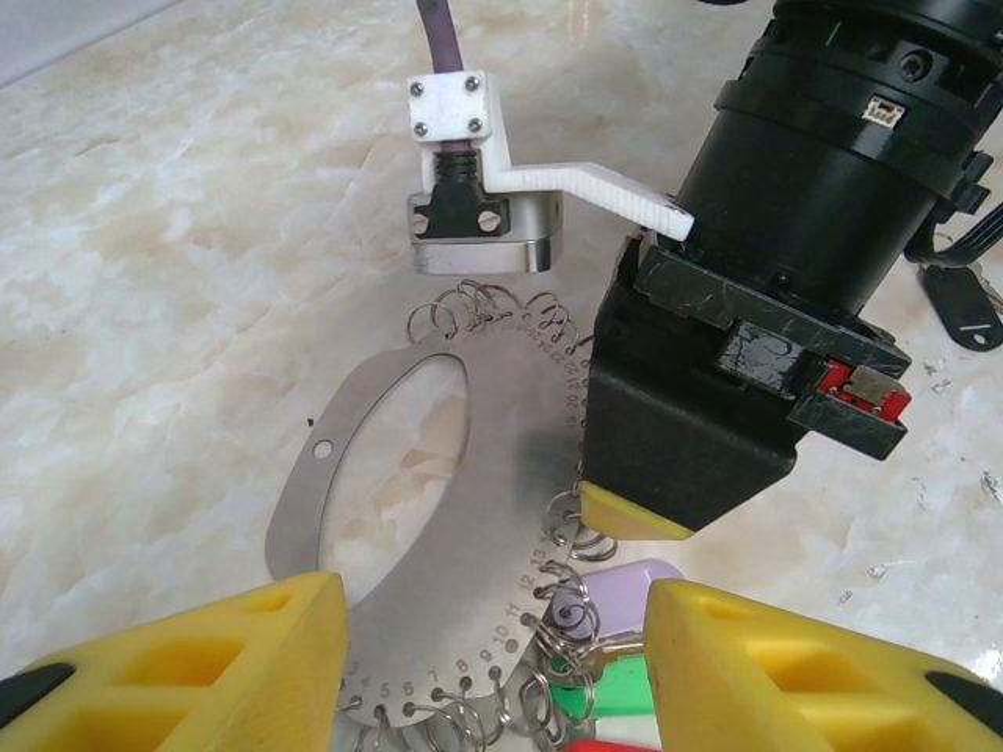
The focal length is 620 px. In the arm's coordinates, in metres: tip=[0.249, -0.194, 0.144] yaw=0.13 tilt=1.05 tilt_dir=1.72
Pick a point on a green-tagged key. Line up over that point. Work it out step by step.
Green-tagged key: pixel (621, 690)
Going straight down, the gripper lands at: (511, 708)
Error right in the image ≈ 0.036 m
Error up in the image ≈ 0.004 m
Image right, in the arm's axes = (cos(yaw), sin(yaw)) = (cos(0.13), sin(0.13)) = (0.992, 0.130)
Image up, in the arm's axes = (-sin(yaw), cos(yaw)) = (-0.130, 0.992)
Move = error right × image right + error up × image up = 0.036 × (0.992, 0.130) + 0.004 × (-0.130, 0.992) = (0.035, 0.009) m
Target = tip + move = (0.249, -0.194) + (0.035, 0.009) = (0.284, -0.185) m
Distance to move = √(0.035² + 0.009²) = 0.036 m
Lined up already (within 0.02 m)? 0.036 ≥ 0.02, so no
